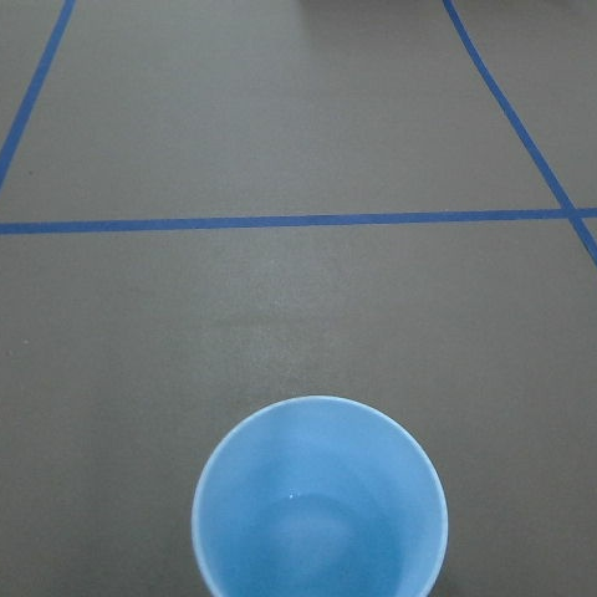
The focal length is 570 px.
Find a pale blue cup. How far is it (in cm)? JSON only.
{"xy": [320, 500], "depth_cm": 23.8}
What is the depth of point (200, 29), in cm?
57.1
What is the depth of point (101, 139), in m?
0.428
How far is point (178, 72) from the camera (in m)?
0.508
